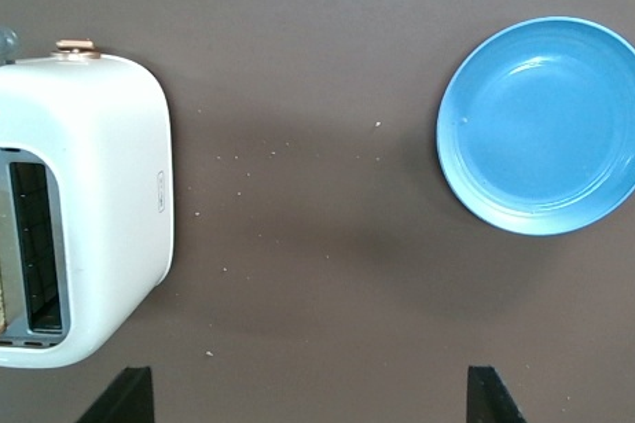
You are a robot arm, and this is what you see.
(1) If the toaster gets towed away from the middle of the image, which side goes first, left or right?
Solution: left
(2) To get the toaster more centred, should the arm rotate the camera a bit left?
Solution: yes
